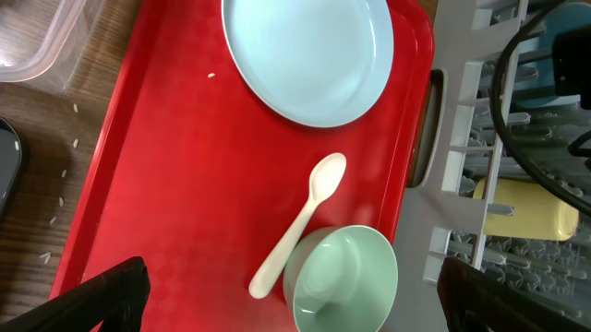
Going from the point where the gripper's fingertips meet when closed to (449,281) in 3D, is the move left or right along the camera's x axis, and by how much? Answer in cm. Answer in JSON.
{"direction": "right", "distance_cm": 4.7}

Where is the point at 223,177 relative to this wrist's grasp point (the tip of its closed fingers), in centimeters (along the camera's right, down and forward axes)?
(-6.3, -2.4, 16.7)

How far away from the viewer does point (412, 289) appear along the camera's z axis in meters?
0.319

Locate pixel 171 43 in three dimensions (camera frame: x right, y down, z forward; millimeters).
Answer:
(-100, -99, 239)

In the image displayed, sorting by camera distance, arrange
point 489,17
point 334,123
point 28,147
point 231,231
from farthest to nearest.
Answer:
point 489,17 > point 334,123 > point 231,231 > point 28,147

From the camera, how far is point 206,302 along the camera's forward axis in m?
0.259

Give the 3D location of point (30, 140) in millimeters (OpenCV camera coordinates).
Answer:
(-182, -18, 202)

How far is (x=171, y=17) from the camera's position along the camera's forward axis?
238mm

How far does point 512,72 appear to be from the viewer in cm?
29.1

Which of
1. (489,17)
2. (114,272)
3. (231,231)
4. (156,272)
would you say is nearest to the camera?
(114,272)

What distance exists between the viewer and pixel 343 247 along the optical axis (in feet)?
1.051

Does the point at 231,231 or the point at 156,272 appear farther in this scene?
the point at 231,231

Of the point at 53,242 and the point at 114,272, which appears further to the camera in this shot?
the point at 53,242

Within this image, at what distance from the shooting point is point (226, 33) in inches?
9.66

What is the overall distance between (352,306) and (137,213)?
0.756ft

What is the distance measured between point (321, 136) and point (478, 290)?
24.2 centimetres

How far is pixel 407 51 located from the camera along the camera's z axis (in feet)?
1.174

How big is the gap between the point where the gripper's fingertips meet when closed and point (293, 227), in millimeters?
192

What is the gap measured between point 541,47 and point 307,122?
26.9cm

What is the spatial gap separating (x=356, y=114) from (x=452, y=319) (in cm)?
24.0

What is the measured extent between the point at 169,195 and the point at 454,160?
11.27 inches

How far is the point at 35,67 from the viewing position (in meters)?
0.128

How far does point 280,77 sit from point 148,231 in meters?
0.176

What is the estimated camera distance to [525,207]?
33.0 centimetres

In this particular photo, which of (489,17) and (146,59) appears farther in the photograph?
(489,17)

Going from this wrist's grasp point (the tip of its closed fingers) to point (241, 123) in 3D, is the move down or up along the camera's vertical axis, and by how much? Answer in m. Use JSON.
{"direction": "up", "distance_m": 0.073}

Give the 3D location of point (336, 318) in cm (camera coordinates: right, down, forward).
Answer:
(4.2, 15.7, 30.8)
